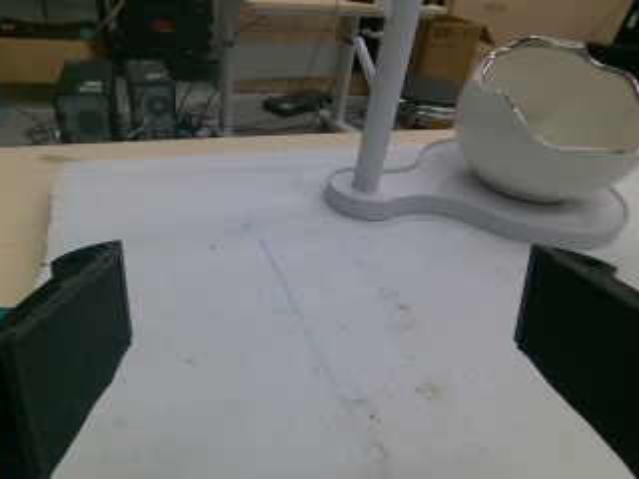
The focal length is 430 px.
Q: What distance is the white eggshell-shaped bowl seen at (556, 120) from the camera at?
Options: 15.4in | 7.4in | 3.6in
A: 15.4in
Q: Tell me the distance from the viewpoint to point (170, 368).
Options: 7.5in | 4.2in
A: 7.5in
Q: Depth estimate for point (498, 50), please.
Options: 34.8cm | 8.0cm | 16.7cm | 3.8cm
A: 34.8cm
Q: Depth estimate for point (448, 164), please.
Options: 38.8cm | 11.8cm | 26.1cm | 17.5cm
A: 38.8cm
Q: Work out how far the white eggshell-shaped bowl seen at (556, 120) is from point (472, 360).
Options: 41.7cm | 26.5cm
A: 26.5cm
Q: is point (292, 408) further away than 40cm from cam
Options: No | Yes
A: No
